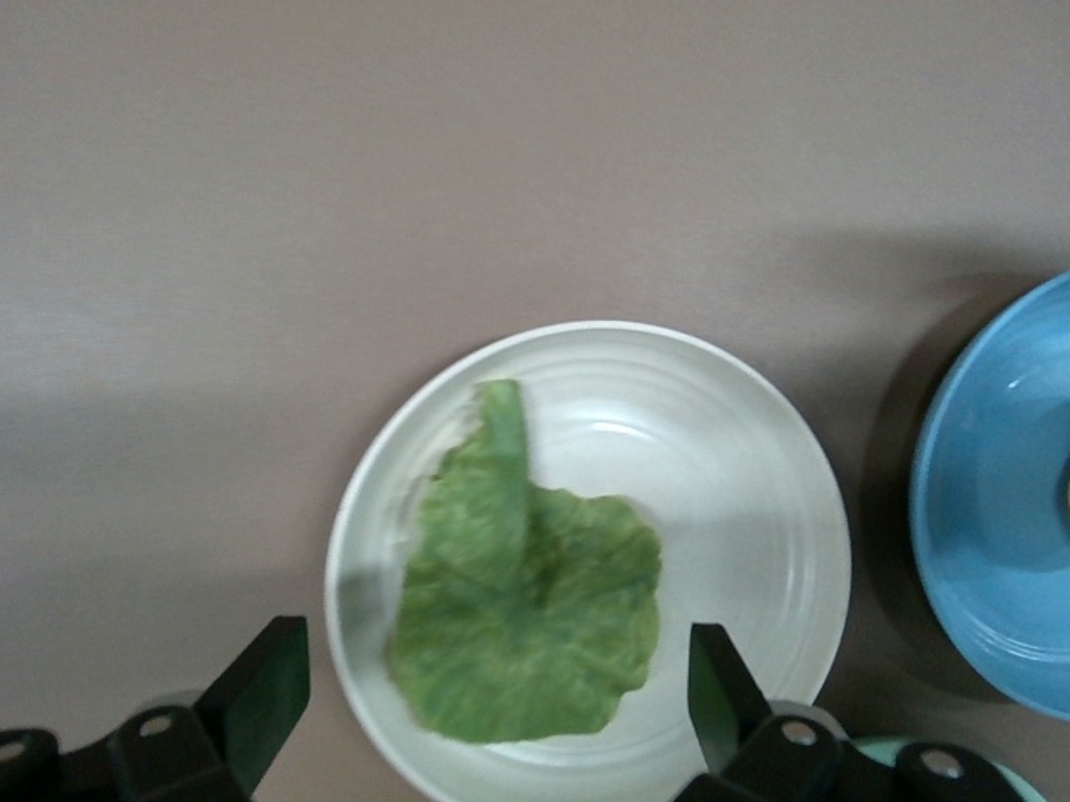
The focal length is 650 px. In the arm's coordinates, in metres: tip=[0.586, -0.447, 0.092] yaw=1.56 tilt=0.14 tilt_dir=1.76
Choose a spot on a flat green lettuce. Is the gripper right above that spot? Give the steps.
Flat green lettuce: pixel (525, 620)
Where the gripper would land: (485, 569)
Error right in the picture ~ 0.014 m
Error up in the picture ~ -0.024 m
Picture right, in the arm's axes = (cos(yaw), sin(yaw)) = (cos(1.56), sin(1.56)) = (0.011, 1.000)
Picture up, in the arm's axes = (-sin(yaw), cos(yaw)) = (-1.000, 0.011)
Move = error right * picture right + error up * picture up = 0.014 * (0.011, 1.000) + (-0.024) * (-1.000, 0.011) = (0.024, 0.014) m
Goal = tip + move = (0.586, -0.447) + (0.024, 0.014) = (0.610, -0.433) m
Distance to move = sqrt(0.024**2 + 0.014**2) = 0.028 m
Lined up (within 0.02 m)? 0.028 >= 0.02, so no
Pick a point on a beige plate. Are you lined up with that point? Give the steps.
Beige plate: pixel (736, 485)
Where the gripper would land: (485, 569)
Error right in the picture ~ 0.102 m
Error up in the picture ~ 0.024 m
Picture right, in the arm's axes = (cos(yaw), sin(yaw)) = (cos(1.56), sin(1.56)) = (0.011, 1.000)
Picture up, in the arm's axes = (-sin(yaw), cos(yaw)) = (-1.000, 0.011)
Move = error right * picture right + error up * picture up = 0.102 * (0.011, 1.000) + 0.024 * (-1.000, 0.011) = (-0.023, 0.102) m
Goal = tip + move = (0.586, -0.447) + (-0.023, 0.102) = (0.563, -0.345) m
Distance to move = sqrt((-0.023)**2 + 0.102**2) = 0.105 m
Lined up (within 0.02 m)? 0.105 >= 0.02, so no
